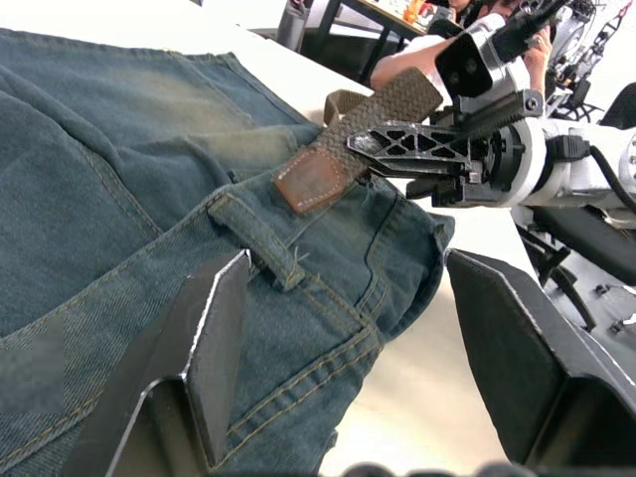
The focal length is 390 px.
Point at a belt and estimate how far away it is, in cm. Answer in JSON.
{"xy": [316, 176], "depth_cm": 23.5}
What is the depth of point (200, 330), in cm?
6.4
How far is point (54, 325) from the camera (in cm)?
15.4
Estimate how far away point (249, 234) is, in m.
0.22
